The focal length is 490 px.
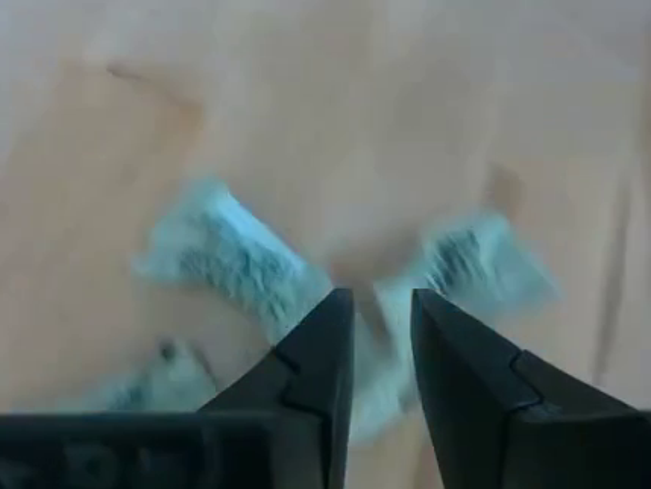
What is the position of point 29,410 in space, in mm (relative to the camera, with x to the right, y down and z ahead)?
(-73, 41, 125)

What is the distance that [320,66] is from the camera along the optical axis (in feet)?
0.511

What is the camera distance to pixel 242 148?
0.481 feet

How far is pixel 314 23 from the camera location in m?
0.159

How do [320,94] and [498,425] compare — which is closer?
[498,425]

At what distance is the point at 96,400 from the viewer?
125 millimetres

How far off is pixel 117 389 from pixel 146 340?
1.3cm

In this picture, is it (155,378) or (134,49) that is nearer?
(155,378)

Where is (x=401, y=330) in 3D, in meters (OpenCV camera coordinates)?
(0.021, 0.023, 0.134)

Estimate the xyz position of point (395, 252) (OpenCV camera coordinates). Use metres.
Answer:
(0.020, 0.002, 0.143)

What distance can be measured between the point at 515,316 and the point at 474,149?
0.173 ft

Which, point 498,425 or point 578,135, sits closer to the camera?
point 498,425

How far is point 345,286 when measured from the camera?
0.139m

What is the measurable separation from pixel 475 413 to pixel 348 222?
8.4cm

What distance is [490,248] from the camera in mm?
142

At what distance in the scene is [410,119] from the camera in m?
0.154

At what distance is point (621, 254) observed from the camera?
5.88 inches

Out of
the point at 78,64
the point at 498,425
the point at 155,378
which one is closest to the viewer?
the point at 498,425

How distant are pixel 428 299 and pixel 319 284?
0.142 ft

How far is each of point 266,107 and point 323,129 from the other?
1.9 cm

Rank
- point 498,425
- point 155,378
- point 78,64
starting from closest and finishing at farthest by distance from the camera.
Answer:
point 498,425 < point 155,378 < point 78,64

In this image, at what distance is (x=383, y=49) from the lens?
6.27 inches
